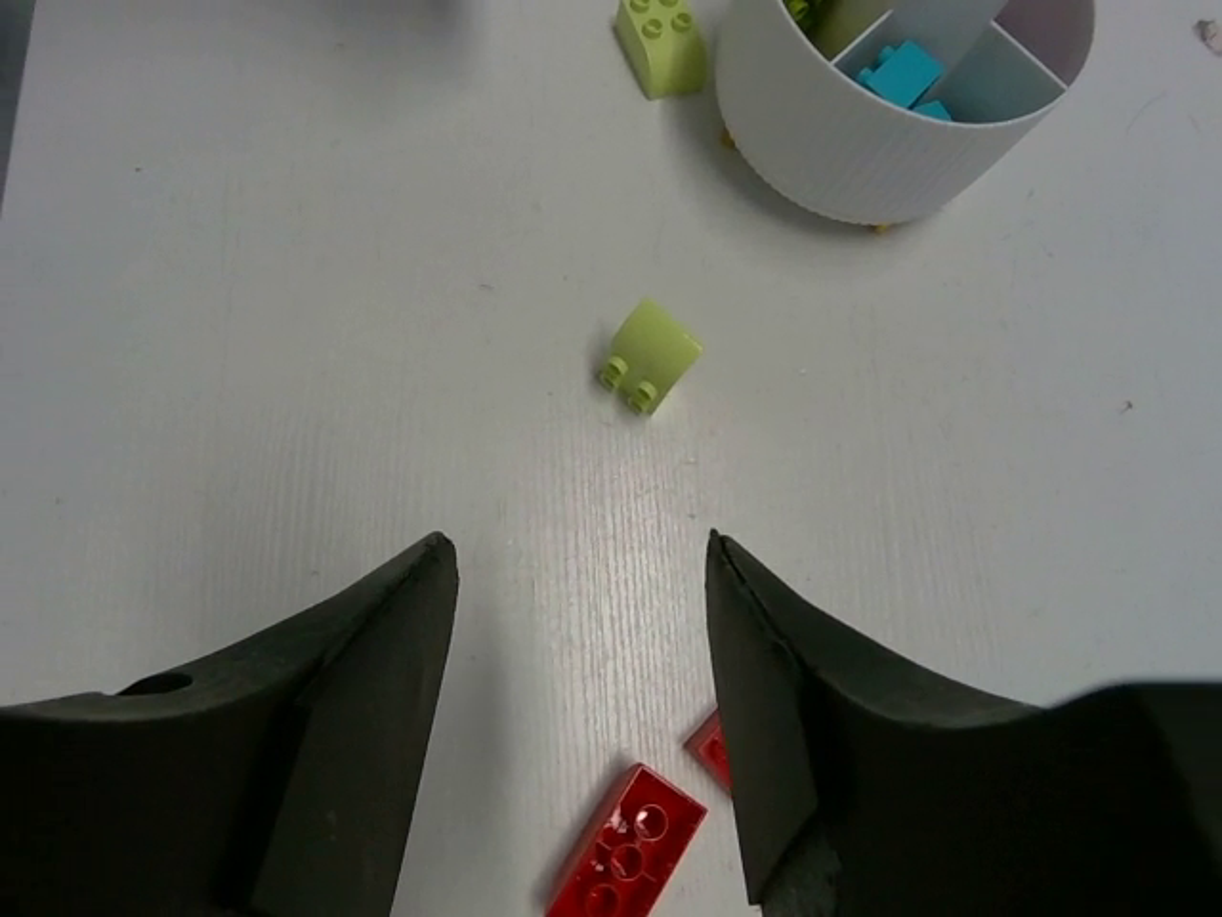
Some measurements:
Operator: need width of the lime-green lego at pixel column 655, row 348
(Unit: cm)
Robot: 3.1
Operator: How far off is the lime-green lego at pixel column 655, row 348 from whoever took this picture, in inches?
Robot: 11.8
